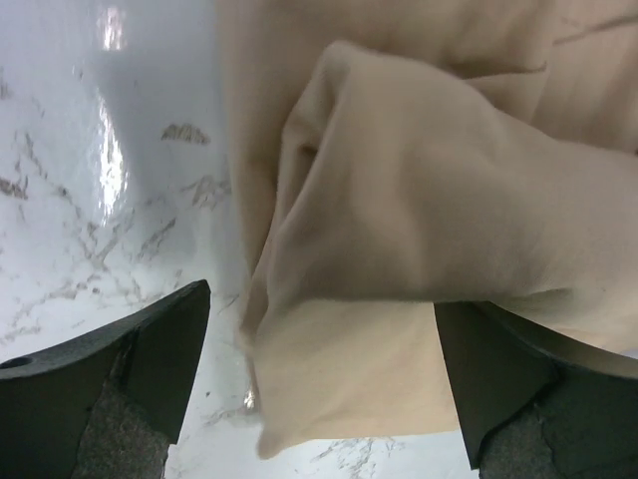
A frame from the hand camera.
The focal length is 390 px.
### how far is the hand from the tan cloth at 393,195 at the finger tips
5.3 cm

